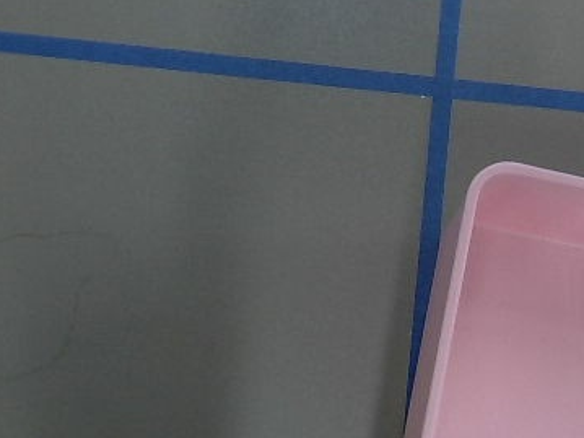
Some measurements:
I want to know how far the surface at 117,319 is from the camera. Don't use digits.
Fifteen inches
Please report the distance between the lens and the surface at 285,259. Don't use digits.
Fifteen inches
How much distance separates the camera from the surface at 487,424? Don't use digits.
Fourteen inches
From where this photo was taken, how far away is the surface at 374,416? Don't use digits.
Fourteen inches
From where this photo was taken, how far away is the surface at 25,261? Don't use digits.
Fifteen inches
